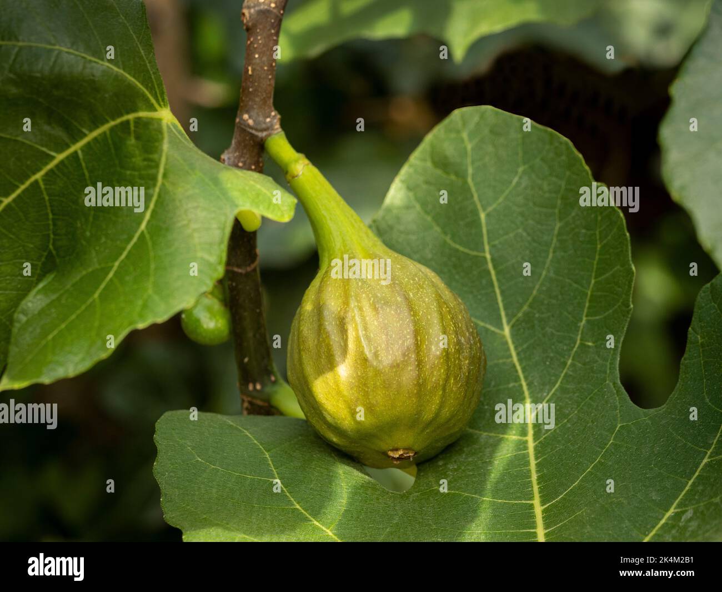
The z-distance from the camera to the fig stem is 0.29 m.
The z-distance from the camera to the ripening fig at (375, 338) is 0.27 m.
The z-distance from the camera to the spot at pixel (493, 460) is 0.30 m.
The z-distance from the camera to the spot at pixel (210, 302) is 0.31 m.
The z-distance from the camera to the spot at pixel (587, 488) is 0.28 m.
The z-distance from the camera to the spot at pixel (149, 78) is 0.28 m.
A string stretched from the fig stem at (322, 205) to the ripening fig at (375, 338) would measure 0.04 m.
